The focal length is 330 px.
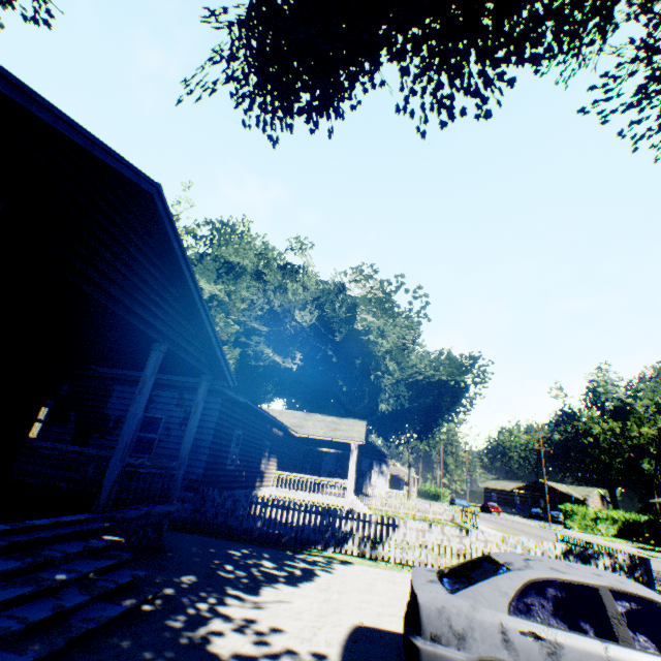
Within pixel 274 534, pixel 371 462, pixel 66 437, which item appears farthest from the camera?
pixel 371 462

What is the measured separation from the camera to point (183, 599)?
571 centimetres

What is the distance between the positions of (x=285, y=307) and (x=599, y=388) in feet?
260

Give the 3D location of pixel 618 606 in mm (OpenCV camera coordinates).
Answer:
(3184, 3058, 3658)

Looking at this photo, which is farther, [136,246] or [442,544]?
[442,544]

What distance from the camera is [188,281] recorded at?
7.38 meters

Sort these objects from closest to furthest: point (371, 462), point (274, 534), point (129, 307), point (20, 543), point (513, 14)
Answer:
1. point (20, 543)
2. point (129, 307)
3. point (513, 14)
4. point (274, 534)
5. point (371, 462)

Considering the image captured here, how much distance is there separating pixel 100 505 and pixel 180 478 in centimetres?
260

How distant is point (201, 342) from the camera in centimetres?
903

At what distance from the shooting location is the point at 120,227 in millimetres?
6004

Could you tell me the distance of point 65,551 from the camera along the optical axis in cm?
481

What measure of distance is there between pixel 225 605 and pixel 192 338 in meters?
5.74

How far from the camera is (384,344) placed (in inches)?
1043

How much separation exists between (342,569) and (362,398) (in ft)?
80.3

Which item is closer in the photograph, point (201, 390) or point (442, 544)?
point (201, 390)

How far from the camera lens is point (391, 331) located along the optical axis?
2645cm

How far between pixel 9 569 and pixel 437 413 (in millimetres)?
29393

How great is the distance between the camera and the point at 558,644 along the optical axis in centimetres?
349

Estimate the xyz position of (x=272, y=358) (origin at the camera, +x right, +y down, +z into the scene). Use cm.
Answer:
(-501, 244, 2838)

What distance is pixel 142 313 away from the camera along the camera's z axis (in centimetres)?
675

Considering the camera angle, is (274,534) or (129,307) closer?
(129,307)

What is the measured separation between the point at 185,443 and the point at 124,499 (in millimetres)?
1961

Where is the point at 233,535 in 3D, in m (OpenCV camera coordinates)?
(-3.26, 6.92, 11.16)
